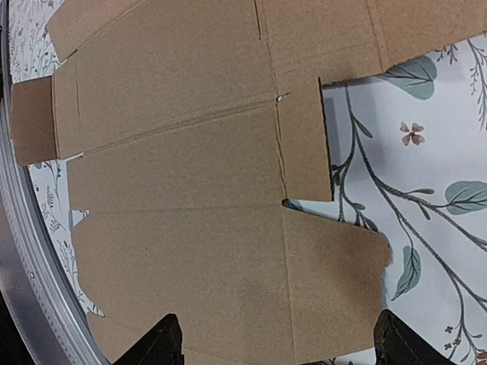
Using the gripper's own axes, the move from the fingertips to the cardboard located at (x=184, y=89) is 5.2 centimeters left, 6.8 centimeters up and 10.2 centimeters forward.
